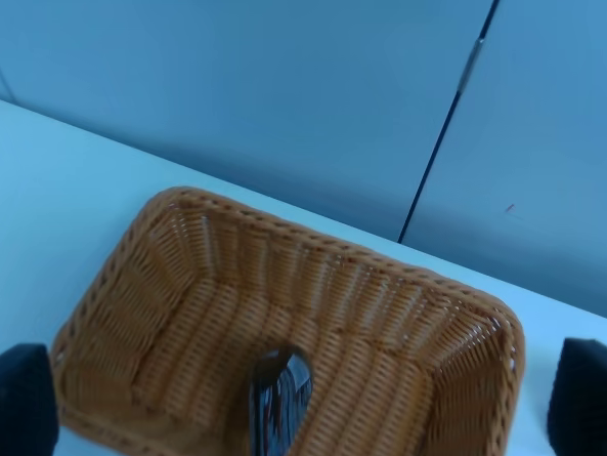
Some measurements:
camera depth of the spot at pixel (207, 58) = 18.4 in
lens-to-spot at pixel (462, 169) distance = 18.7 in
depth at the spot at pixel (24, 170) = 22.6 in
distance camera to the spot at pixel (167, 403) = 18.2 in
